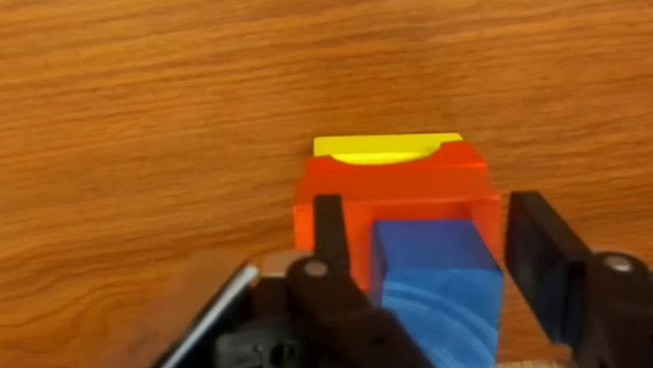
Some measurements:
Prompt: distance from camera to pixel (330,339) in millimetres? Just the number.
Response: 98

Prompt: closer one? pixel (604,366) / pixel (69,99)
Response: pixel (604,366)

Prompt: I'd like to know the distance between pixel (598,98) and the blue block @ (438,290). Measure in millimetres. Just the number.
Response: 150

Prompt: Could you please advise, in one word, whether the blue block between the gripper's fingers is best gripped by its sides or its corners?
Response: Sides

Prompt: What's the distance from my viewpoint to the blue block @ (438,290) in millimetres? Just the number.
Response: 176

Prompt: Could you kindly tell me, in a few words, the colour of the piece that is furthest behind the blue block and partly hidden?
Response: Bright yellow

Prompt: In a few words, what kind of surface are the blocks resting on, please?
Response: A brown wood-grain surface

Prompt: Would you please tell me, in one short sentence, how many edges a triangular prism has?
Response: A triangular prism has nine edges.

